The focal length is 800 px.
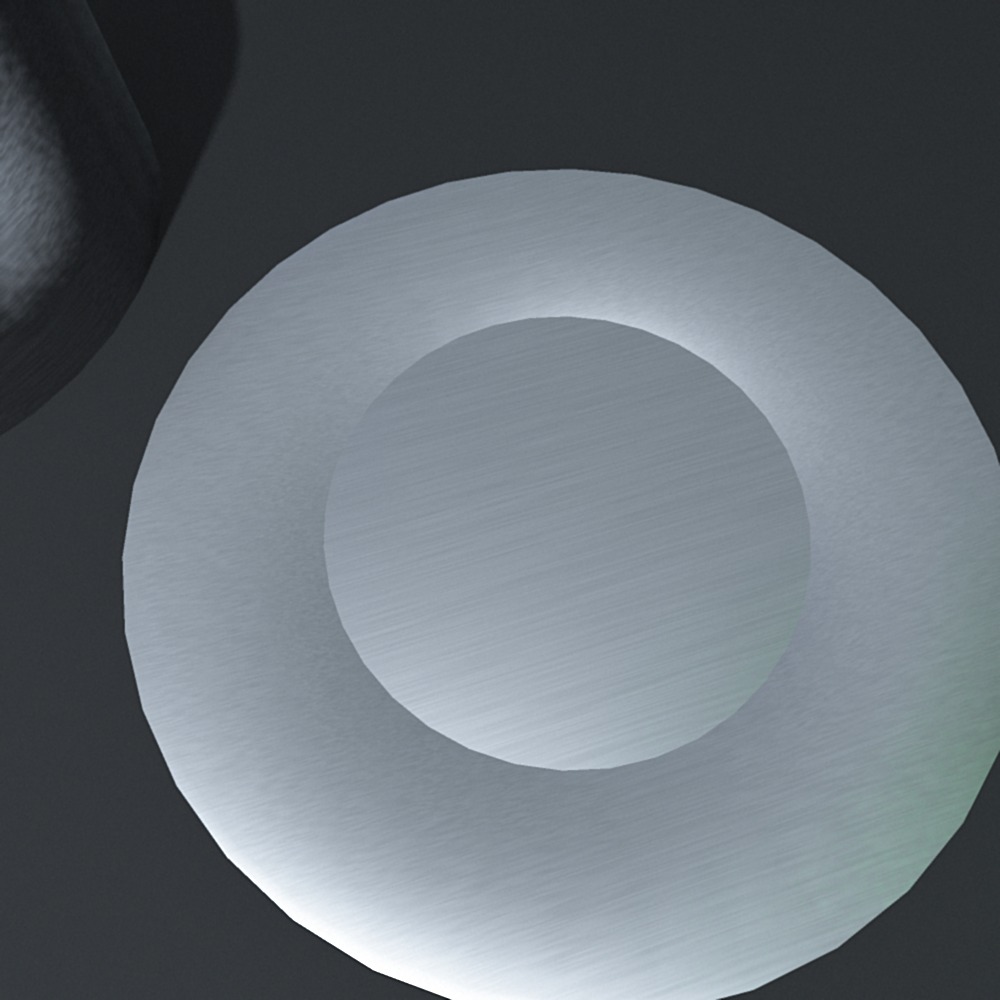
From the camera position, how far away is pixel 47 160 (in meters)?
0.200

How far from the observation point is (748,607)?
20.4 centimetres

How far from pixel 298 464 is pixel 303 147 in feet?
0.411

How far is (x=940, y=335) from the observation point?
24.1cm

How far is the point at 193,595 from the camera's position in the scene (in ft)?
0.652

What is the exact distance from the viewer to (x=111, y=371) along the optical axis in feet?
0.786

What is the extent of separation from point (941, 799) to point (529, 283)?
0.171 metres

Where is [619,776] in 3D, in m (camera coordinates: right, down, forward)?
(0.028, 0.065, 0.188)

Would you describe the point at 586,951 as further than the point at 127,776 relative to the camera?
No

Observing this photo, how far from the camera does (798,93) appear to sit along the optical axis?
0.282 meters

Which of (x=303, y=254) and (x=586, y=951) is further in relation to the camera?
(x=303, y=254)

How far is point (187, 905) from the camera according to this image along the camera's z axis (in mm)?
182

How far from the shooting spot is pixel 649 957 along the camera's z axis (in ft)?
0.544

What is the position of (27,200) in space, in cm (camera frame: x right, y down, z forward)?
(-11.7, -7.4, 19.8)

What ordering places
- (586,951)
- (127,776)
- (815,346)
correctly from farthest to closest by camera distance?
1. (815,346)
2. (127,776)
3. (586,951)

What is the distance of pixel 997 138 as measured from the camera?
27.3 cm

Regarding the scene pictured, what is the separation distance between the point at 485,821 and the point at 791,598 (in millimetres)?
95

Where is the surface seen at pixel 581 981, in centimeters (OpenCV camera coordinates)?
(1.7, 9.9, 16.4)

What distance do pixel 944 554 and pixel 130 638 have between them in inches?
7.95

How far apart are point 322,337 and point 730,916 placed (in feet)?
0.586

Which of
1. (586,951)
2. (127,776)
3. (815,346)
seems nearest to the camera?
(586,951)

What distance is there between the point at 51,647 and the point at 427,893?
11.6cm

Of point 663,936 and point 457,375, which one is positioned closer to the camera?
point 663,936
